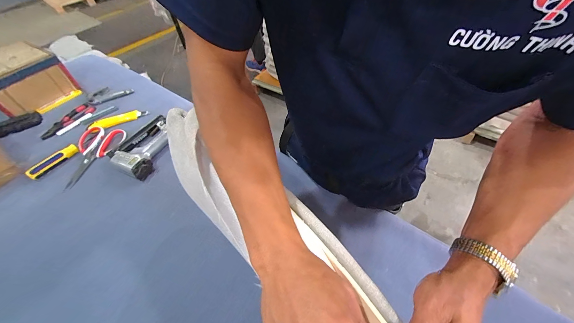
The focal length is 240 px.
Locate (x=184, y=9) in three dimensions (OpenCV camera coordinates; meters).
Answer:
(-0.100, -0.147, 0.234)

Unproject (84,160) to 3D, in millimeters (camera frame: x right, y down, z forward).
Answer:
(-523, -3, 623)

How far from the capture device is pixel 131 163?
0.574m

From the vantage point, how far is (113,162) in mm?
577

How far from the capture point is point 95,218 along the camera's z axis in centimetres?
51.3

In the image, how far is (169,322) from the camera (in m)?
0.388

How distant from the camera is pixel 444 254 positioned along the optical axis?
16.87 inches

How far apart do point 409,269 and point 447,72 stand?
357 mm

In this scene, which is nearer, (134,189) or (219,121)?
(219,121)

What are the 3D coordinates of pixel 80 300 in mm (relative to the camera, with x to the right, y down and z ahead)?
(-357, 240, 418)

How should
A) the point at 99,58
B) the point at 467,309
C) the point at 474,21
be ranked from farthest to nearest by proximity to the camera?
the point at 99,58, the point at 467,309, the point at 474,21

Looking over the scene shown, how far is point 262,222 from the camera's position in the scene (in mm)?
232

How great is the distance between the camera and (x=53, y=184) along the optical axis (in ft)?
1.924

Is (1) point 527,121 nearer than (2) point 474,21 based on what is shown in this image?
No

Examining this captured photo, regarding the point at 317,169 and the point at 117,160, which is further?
the point at 117,160

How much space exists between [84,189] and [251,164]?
543 mm

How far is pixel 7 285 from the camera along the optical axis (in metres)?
0.436

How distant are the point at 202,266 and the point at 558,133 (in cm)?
53.2

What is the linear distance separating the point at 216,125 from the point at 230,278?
1.009 ft

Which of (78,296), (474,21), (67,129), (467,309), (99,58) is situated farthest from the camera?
(99,58)

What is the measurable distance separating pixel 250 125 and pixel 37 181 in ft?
2.170

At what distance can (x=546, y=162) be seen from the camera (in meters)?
0.259

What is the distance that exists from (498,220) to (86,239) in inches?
26.82
